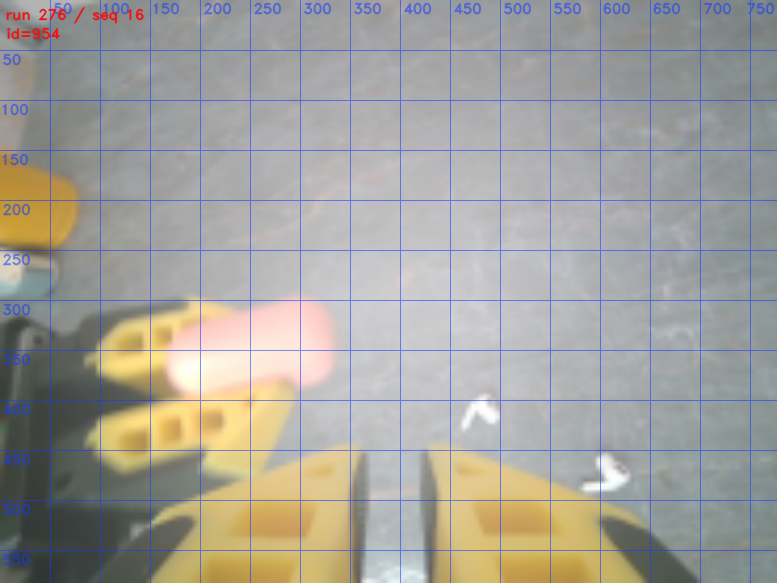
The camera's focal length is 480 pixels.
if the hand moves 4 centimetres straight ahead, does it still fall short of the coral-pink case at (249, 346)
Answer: Yes
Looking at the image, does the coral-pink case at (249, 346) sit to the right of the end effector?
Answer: No
